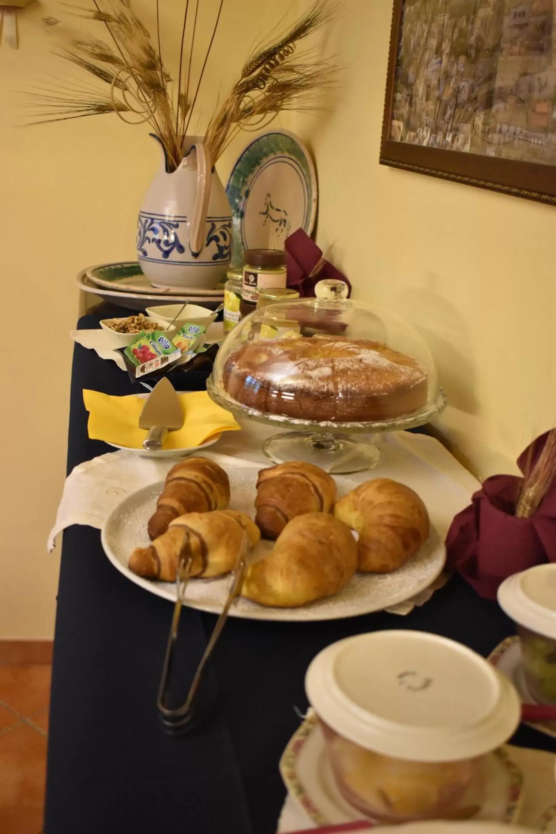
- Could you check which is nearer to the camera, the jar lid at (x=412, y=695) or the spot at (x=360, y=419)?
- the jar lid at (x=412, y=695)
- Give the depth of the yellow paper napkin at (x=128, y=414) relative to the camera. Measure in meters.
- 1.4 meters
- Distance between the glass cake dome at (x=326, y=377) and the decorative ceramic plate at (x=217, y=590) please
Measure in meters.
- 0.3 meters
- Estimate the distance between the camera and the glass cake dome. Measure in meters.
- 1.3 meters
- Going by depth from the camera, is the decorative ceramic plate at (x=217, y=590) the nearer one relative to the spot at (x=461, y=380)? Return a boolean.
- true
